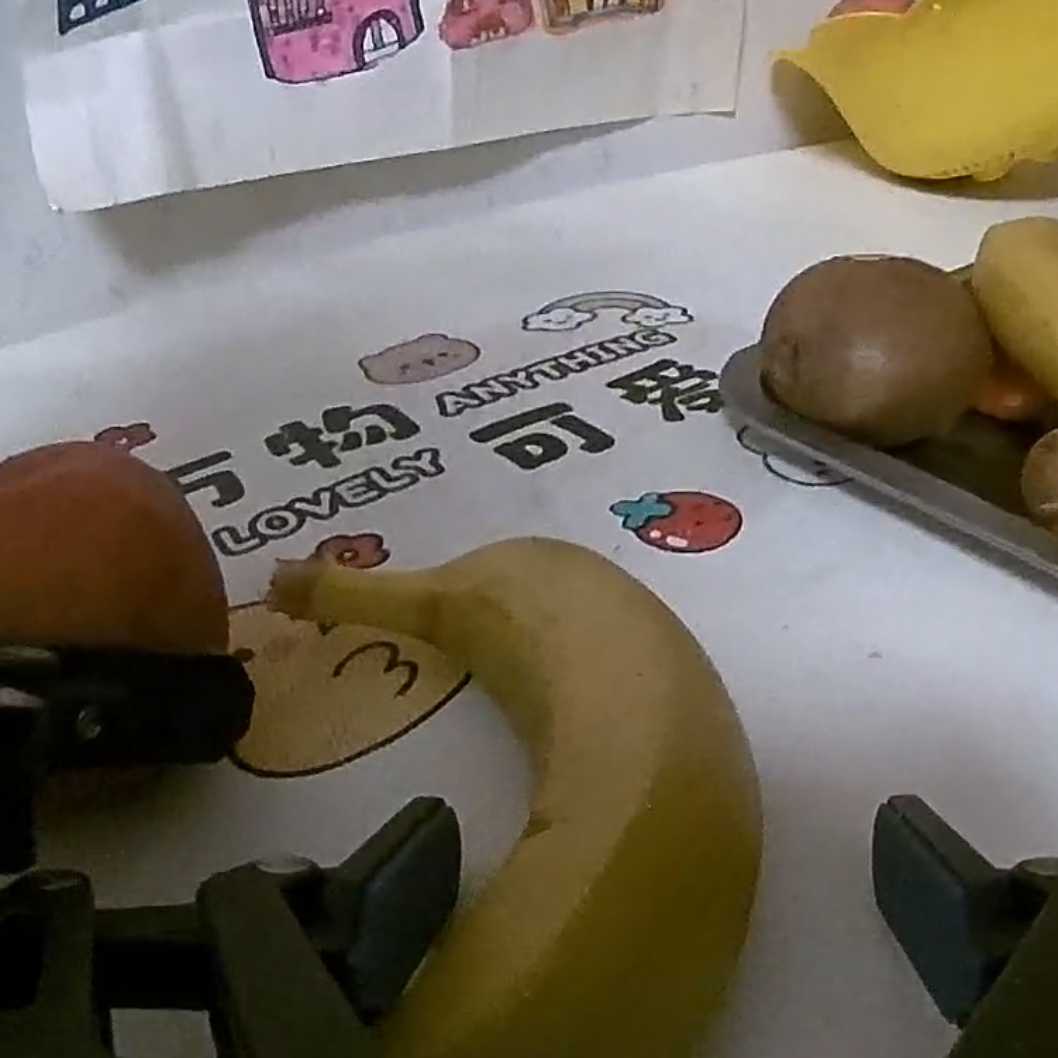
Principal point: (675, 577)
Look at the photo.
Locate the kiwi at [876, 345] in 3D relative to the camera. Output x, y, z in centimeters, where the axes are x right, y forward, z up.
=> (5.3, 25.8, 5.7)
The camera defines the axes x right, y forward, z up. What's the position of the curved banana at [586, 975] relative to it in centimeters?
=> (-0.9, 11.0, -4.4)
